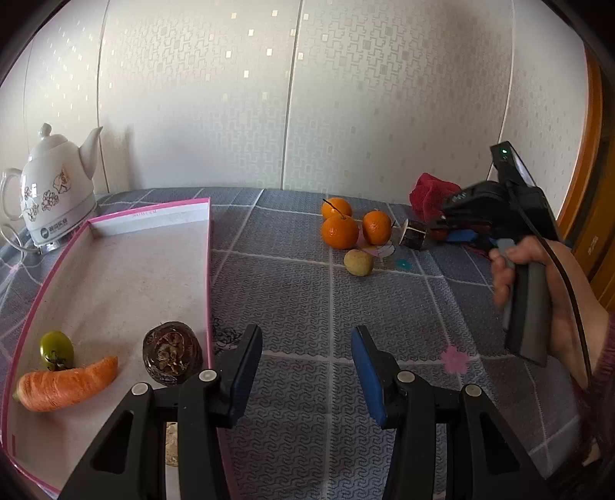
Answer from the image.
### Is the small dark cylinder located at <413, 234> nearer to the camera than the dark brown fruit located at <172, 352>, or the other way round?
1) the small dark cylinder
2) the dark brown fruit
2) the dark brown fruit

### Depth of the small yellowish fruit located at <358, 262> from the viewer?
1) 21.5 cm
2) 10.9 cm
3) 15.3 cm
1) 21.5 cm

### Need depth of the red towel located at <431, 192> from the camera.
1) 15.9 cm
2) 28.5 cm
2) 28.5 cm

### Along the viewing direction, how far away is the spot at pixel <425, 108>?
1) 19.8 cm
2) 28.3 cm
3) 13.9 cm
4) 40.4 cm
2) 28.3 cm

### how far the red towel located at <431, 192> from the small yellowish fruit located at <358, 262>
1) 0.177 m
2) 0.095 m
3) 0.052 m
1) 0.177 m

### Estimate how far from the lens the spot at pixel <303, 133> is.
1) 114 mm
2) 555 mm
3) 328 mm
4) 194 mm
3) 328 mm

